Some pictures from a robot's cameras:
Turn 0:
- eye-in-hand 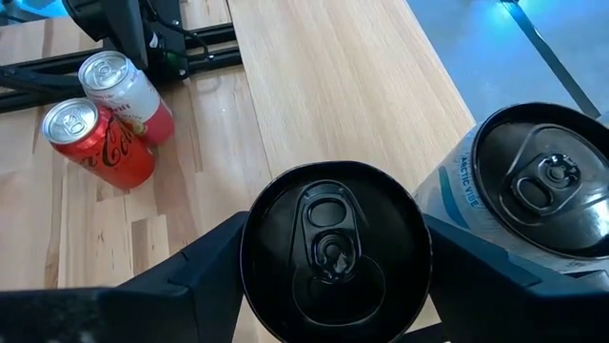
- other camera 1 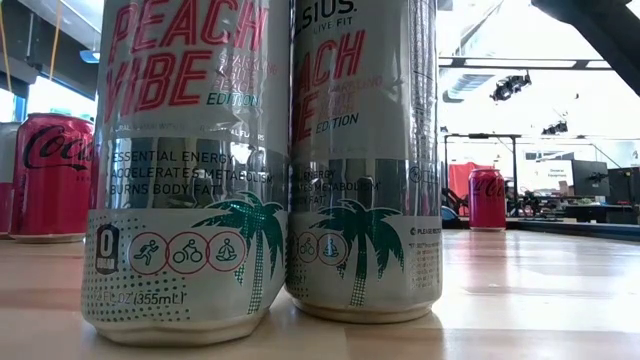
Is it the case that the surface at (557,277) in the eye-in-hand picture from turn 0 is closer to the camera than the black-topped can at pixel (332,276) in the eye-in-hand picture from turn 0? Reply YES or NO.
YES.

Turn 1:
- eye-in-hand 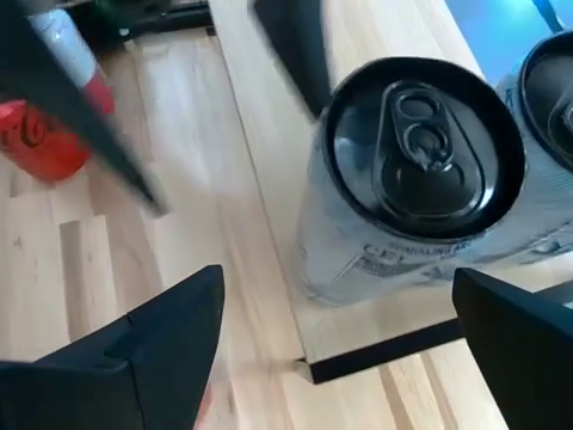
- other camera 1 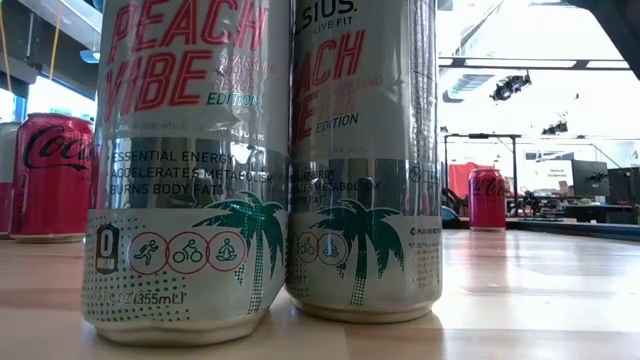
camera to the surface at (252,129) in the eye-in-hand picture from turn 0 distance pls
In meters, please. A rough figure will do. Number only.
0.45

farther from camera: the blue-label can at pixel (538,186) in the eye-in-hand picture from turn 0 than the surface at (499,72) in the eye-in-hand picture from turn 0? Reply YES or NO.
NO.

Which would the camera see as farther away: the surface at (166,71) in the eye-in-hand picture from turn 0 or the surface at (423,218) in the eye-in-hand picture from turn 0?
surface at (166,71) in the eye-in-hand picture from turn 0

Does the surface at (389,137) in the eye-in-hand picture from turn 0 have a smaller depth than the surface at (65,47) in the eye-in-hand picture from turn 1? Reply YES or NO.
YES.

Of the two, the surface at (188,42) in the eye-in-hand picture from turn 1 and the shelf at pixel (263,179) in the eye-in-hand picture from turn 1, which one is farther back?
surface at (188,42) in the eye-in-hand picture from turn 1

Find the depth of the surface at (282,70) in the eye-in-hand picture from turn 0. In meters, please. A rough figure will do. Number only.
0.31

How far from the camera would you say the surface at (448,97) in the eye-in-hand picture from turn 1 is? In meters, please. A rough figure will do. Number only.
0.10

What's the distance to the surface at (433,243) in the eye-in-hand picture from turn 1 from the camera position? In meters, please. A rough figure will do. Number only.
0.09

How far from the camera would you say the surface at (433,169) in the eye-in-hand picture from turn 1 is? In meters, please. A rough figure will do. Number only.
0.10

